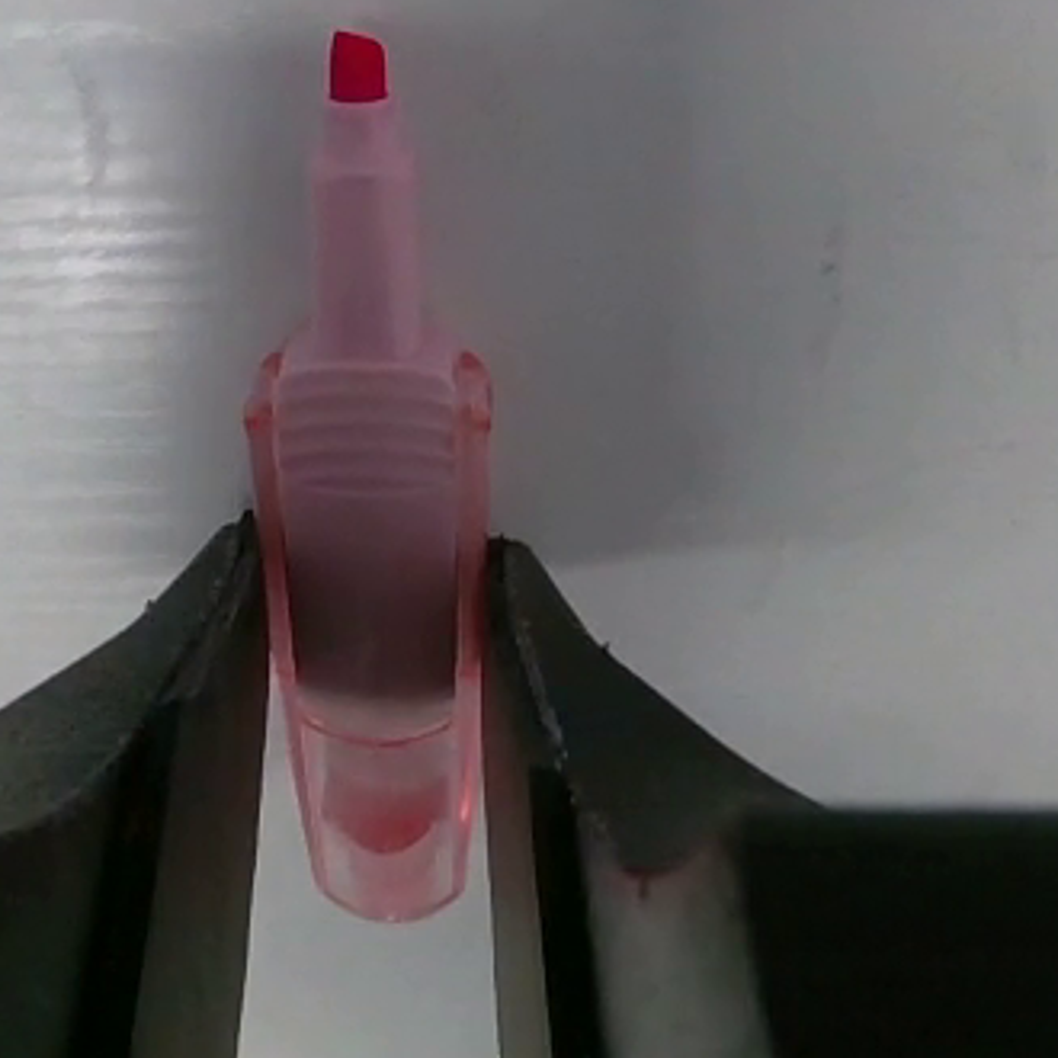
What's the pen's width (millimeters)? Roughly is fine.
25 mm
